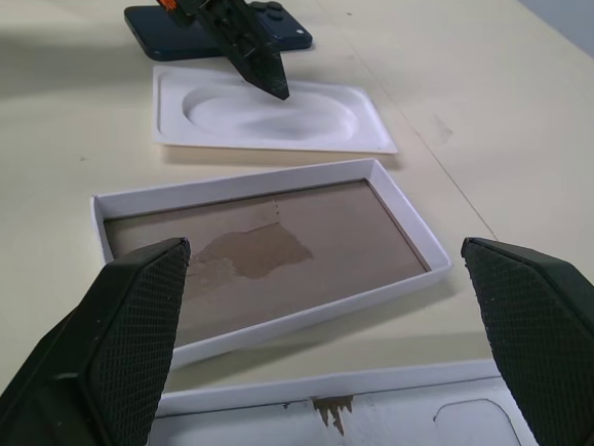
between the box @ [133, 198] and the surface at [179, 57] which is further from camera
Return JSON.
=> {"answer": "surface at [179, 57]"}
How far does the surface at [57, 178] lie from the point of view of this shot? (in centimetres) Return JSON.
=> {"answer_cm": 22.7}
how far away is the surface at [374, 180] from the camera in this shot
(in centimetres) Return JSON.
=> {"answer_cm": 28.6}
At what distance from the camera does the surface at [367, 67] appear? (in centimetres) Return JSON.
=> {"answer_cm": 40.7}
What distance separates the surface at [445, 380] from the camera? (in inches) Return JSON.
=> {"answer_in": 8.0}
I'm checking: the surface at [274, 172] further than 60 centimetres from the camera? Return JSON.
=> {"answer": false}
